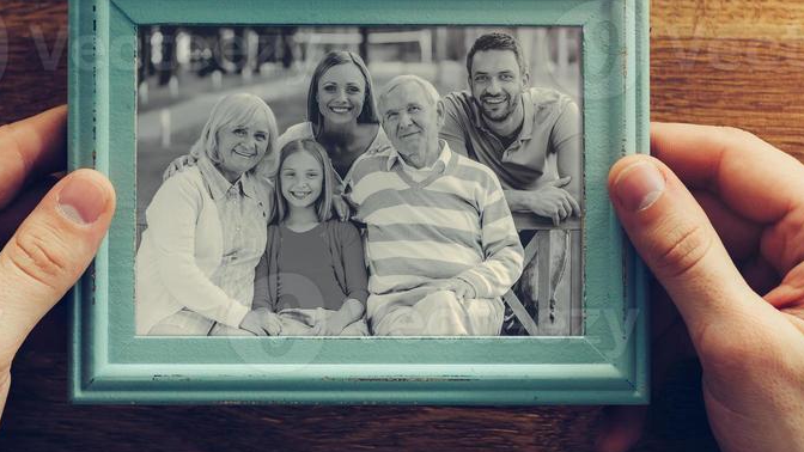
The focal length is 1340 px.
Query: Need to know how long the black and white family photograph seen at (359, 183) is before moving on. [inches] Number only.
Result: 5.0
Query: Can you tell how far the wooden picture frame seen at (359, 4) is from the camera in inches? Number only.
Result: 15.4
Query: What's the straight distance from the wooden picture frame seen at (359, 4) over to the black and white family photograph seen at (359, 183) in inches? Number only.
Result: 2.1
Query: Guess how far the black and white family photograph seen at (359, 183) is from the lens. [inches] Number only.
Result: 15.2
